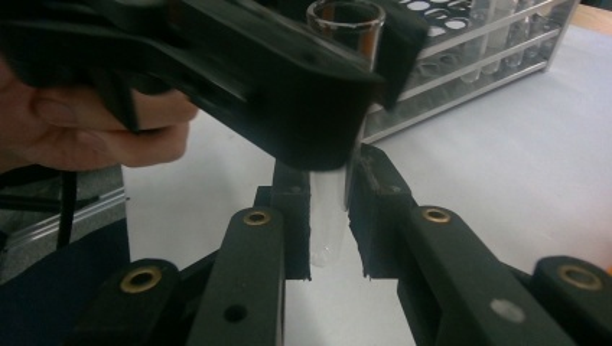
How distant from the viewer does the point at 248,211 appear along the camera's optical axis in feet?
0.246

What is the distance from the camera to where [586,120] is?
0.814 feet

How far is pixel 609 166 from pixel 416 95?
139 mm

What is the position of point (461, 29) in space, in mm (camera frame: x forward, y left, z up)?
(230, -115, 106)

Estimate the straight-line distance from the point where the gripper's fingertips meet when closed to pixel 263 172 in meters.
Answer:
0.158

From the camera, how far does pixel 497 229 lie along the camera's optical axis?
7.76 inches

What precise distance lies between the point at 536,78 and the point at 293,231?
323 millimetres

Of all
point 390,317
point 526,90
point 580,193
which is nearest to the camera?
point 390,317

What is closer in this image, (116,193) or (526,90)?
(526,90)

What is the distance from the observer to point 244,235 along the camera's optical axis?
0.218ft

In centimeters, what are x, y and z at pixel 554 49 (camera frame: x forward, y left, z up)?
(27.9, -22.4, 11.0)

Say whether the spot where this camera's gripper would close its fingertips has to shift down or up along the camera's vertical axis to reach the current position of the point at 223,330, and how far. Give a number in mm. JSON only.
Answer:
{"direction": "down", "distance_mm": 17}

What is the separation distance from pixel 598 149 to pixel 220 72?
0.937 feet

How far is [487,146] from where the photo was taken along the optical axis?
24.6 centimetres

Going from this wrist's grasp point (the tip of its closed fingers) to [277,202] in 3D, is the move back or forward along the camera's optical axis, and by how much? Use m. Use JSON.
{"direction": "back", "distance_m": 0.035}

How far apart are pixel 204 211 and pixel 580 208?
0.848 ft

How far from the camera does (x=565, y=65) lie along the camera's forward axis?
29.9 cm

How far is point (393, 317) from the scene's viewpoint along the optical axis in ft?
0.563

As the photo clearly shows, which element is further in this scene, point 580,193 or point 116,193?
point 116,193

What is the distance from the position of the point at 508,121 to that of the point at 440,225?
24.2 cm

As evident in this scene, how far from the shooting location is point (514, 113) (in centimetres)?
26.6

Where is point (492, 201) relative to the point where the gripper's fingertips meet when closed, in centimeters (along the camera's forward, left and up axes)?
(9.9, -11.8, -1.3)

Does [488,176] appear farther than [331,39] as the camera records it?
Yes

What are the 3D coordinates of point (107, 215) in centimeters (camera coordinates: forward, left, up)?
(119.7, 76.0, -16.5)

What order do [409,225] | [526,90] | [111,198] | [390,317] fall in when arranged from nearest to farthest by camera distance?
[409,225]
[390,317]
[526,90]
[111,198]

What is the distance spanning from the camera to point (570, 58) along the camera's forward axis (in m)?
0.306

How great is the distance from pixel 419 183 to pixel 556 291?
0.181 m
